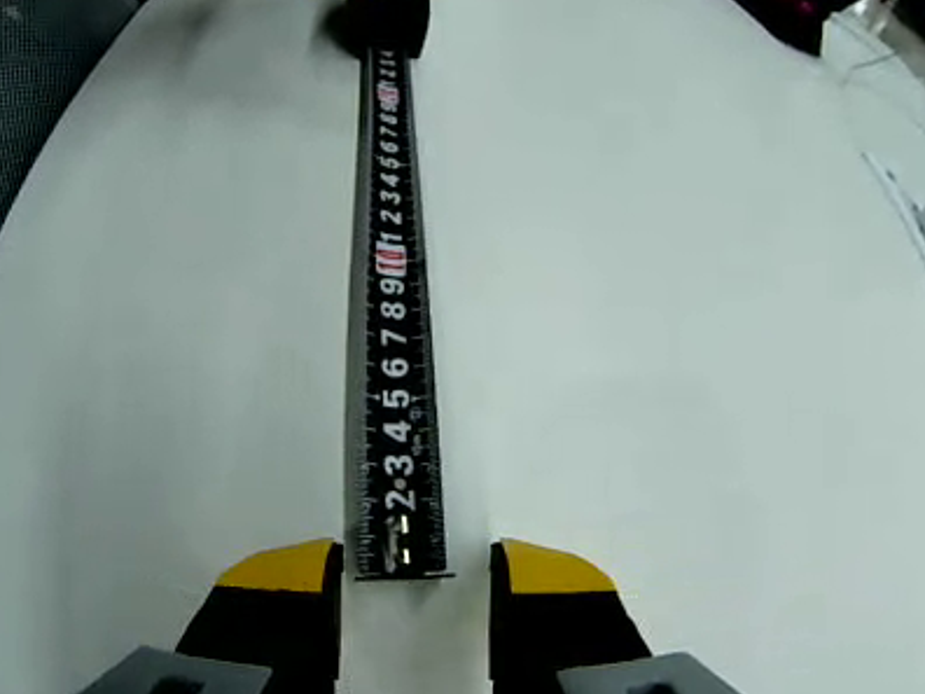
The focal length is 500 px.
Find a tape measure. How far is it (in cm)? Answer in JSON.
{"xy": [398, 531], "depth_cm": 12.4}
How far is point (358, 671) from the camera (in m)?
0.113
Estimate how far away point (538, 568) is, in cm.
8.8
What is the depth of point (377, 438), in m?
0.139
